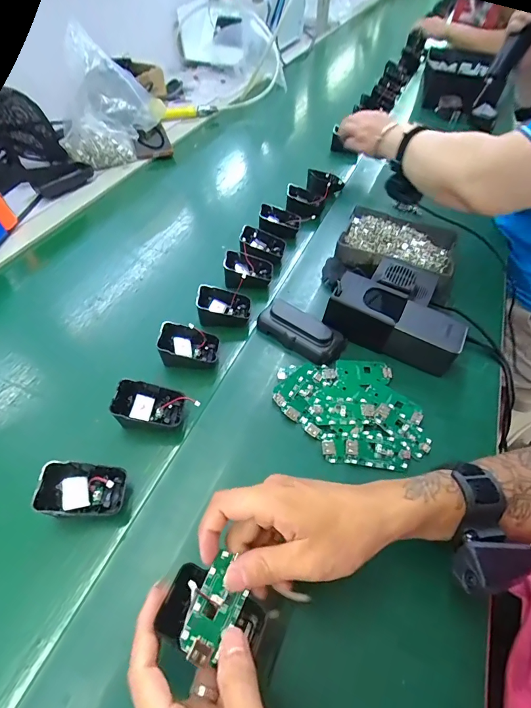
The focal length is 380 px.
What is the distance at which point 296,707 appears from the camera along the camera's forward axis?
0.265m

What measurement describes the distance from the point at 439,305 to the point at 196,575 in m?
0.425

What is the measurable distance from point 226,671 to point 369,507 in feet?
0.432

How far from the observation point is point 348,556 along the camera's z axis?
24.9 cm

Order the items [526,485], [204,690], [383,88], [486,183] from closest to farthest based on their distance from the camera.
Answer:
[204,690], [526,485], [486,183], [383,88]

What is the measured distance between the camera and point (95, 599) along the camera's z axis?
0.966 ft

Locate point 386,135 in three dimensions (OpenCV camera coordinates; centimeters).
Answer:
(19.9, -36.1, 62.0)

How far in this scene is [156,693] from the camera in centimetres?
20.7

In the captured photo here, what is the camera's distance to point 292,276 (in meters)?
0.547

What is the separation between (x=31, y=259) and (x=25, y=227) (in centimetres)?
5.2

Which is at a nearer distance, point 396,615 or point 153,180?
point 396,615

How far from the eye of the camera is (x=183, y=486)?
1.143 feet

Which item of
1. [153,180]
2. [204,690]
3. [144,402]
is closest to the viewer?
[204,690]

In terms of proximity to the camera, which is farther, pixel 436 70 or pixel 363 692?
pixel 436 70

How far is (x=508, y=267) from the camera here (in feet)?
2.056

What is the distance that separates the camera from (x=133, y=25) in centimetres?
113.3

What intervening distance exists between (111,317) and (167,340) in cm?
13.7

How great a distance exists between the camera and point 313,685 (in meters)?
0.273

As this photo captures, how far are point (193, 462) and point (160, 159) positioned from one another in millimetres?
694

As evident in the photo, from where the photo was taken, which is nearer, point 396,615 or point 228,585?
point 228,585

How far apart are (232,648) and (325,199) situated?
643 millimetres

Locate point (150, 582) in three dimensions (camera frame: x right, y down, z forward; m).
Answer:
(-0.094, 0.188, 0.308)

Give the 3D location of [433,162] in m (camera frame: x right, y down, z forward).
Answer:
(0.257, -0.293, 0.575)
